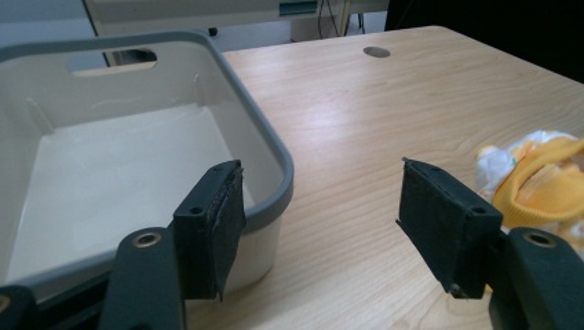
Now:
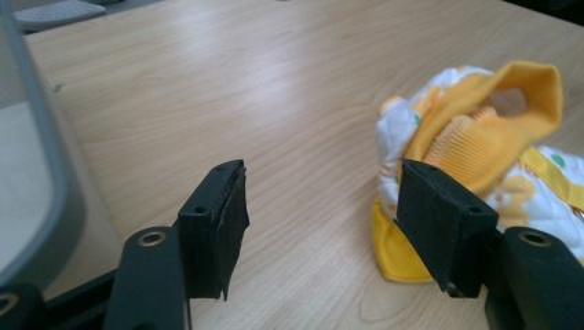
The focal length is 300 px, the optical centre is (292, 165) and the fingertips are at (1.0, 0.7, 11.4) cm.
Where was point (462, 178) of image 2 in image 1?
[550, 208]
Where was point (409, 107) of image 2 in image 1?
[508, 153]
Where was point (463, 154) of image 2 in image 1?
[553, 191]
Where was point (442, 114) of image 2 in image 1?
[537, 161]
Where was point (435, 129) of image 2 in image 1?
[531, 171]
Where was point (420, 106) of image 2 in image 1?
[517, 153]
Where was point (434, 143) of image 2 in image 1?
[529, 181]
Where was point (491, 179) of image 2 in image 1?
[575, 213]
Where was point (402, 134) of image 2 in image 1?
[501, 171]
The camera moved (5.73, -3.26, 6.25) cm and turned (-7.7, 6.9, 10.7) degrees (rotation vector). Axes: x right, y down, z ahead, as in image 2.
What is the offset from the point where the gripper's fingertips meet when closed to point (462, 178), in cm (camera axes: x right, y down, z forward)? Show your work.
In image 1: (550, 208)
Lens distortion: small
Without the rotation = (550, 208) rotated by (7.7, -6.9, -10.7) degrees = (493, 125)
Disparity in y = 125 - 178 = -53 px
Pixels from centre = 125 - 165 = -40 px
Depth = (focal length × move down - pixels from centre × move ahead) / disparity = (300 × (-3.26) - (-40) × 6.25) / (-53) = (-978 - (-250)) / (-53) = -728 / (-53) = 13.7 cm
Right of the camera = (x - centre x) × depth / focal length = (462 - 292) × 13.7 / 300 = 7.8 cm
Down from the camera = (y - centre y) × depth / focal length = (178 - 165) × 13.7 / 300 = 0.6 cm
Offset = (right, down, depth) - fingertips = (7.8, 0.6, 13.7) - (1.0, 0.7, 11.4) = (6.8, -0.1, 2.3) cm
Between the fingers? no
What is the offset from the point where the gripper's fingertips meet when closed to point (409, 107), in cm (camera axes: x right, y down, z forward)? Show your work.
In image 1: (508, 153)
Lens distortion: small
Without the rotation = (508, 153) rotated by (7.7, -6.9, -10.7) degrees = (452, 80)
Disparity in x = 452 - 409 = 43 px
Pixels from centre = 452 - 292 = 160 px
Depth = (focal length × move right - pixels from centre × move ahead) / disparity = (300 × 5.73 - 160 × 6.25) / 43 = (1719 - 1000) / 43 = 719 / 43 = 16.7 cm
Right of the camera = (x - centre x) × depth / focal length = (409 - 292) × 16.7 / 300 = 6.5 cm
Down from the camera = (y - centre y) × depth / focal length = (107 - 165) × 16.7 / 300 = -3.2 cm
Offset = (right, down, depth) - fingertips = (6.5, -3.2, 16.7) - (1.0, 0.7, 11.4) = (5.5, -3.9, 5.3) cm
Between the fingers? no
